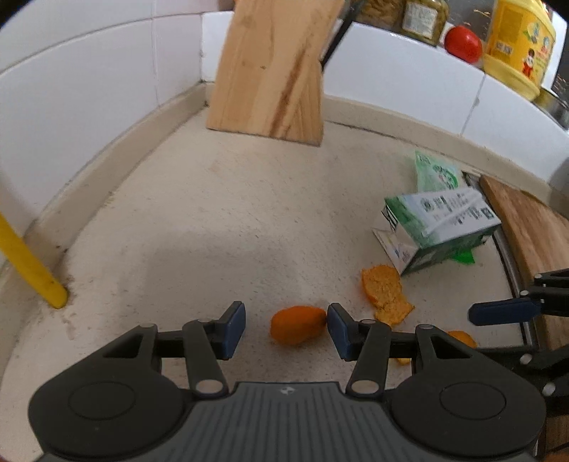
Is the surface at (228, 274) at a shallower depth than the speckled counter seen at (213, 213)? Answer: yes
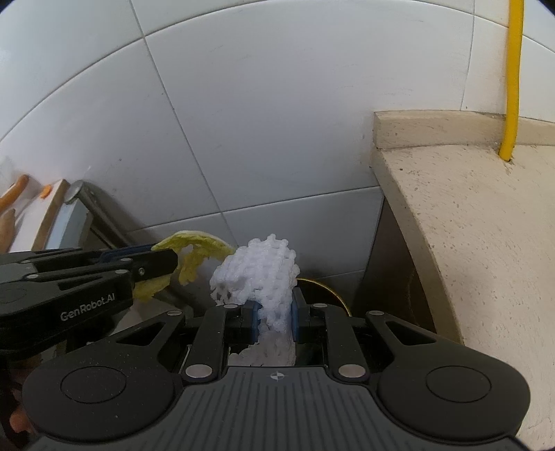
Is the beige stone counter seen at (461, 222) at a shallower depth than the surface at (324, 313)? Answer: no
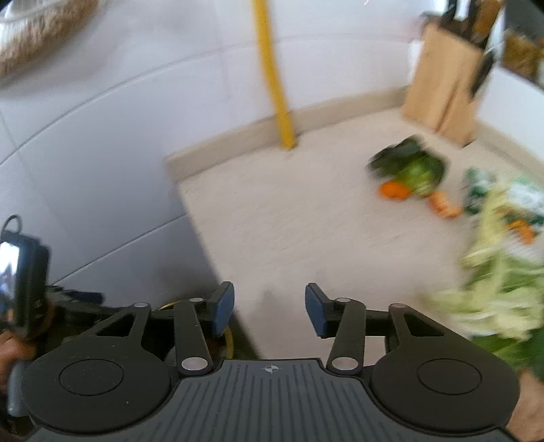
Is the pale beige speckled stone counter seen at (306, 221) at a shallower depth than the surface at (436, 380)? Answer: no
